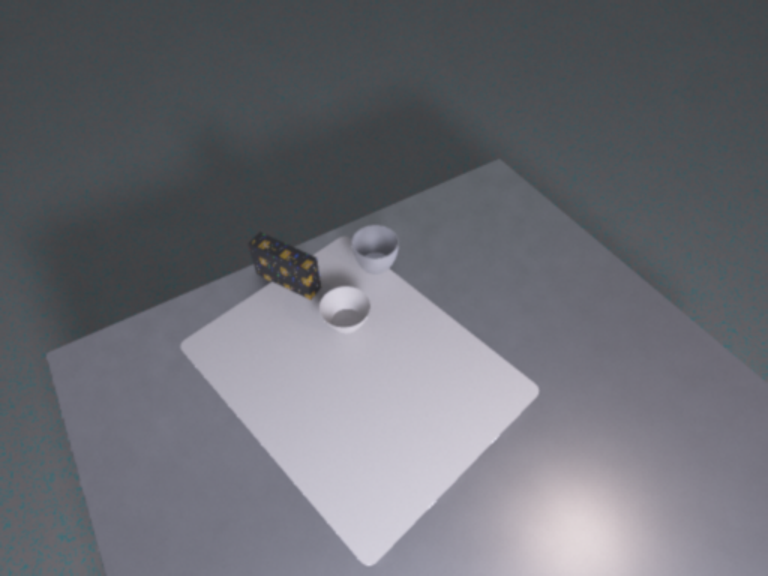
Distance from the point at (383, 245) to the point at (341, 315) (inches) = 7.7
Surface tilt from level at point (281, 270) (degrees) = 90
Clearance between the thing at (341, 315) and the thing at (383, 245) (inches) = 2.6
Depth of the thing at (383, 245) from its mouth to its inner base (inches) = 2.6
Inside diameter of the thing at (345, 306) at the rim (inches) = 3.8
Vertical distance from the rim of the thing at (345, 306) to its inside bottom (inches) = 1.8
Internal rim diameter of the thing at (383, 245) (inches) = 3.6
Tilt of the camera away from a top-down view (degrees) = 39
